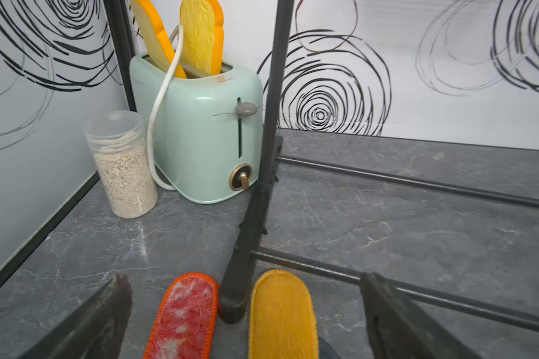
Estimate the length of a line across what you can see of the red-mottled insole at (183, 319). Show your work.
Actual size: about 5.6 cm
Opposite edges: (157, 314), (214, 325)
Size in the image = sqrt((214 - 157)^2 + (325 - 314)^2) = 58 px
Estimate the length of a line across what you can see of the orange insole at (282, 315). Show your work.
Actual size: about 6.3 cm
Opposite edges: (249, 315), (314, 315)
Size in the image = 314 - 249 = 65 px
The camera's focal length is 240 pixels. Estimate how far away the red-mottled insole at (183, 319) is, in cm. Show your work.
Depth = focal length * actual size / size in the image = 240 * 5.6 / 58 = 23.2 cm
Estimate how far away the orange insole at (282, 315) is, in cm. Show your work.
Depth = focal length * actual size / size in the image = 240 * 6.3 / 65 = 23.3 cm
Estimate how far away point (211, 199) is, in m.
0.328
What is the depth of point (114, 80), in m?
0.521
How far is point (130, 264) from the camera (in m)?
0.281
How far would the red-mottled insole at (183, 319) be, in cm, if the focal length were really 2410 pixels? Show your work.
Depth = focal length * actual size / size in the image = 2410 * 5.6 / 58 = 232.7 cm
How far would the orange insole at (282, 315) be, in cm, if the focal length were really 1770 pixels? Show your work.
Depth = focal length * actual size / size in the image = 1770 * 6.3 / 65 = 171.6 cm
